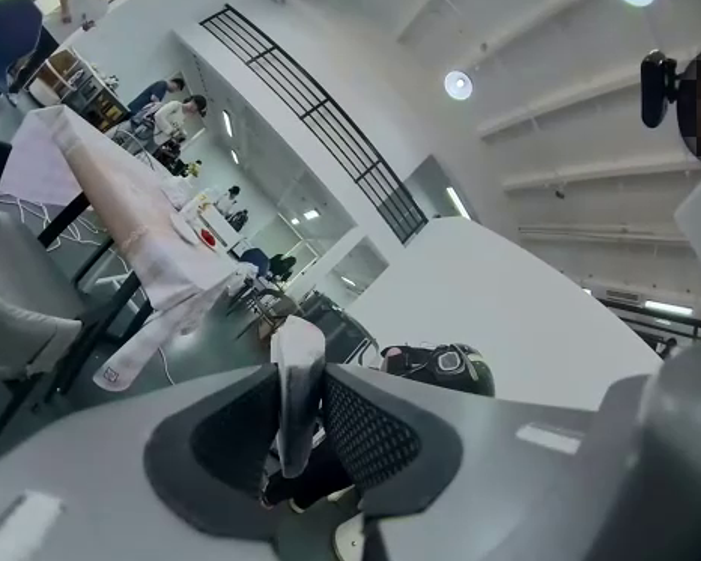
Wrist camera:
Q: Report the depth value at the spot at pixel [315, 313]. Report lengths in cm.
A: About 289.4 centimeters
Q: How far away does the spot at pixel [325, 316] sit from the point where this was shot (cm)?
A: About 267.7 centimeters
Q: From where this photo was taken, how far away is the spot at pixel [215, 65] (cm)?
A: About 240.4 centimeters
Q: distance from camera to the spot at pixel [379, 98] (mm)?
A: About 3702 millimeters
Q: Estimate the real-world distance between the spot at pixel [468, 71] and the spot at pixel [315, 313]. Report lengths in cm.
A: About 477.6 centimeters
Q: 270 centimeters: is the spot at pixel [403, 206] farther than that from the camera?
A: Yes
